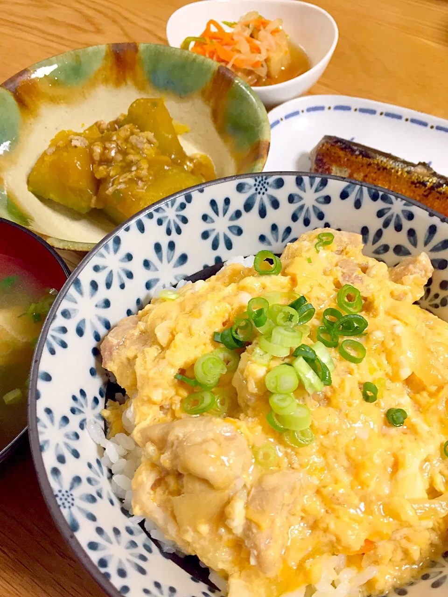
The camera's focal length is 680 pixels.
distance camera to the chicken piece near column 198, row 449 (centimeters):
21.7
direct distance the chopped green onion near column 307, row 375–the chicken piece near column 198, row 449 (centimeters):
4.6
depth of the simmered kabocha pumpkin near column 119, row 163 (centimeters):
38.0
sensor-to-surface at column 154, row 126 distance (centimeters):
38.7
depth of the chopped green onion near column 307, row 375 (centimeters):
23.4
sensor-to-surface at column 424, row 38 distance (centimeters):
51.5
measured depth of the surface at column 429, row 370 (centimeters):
24.8
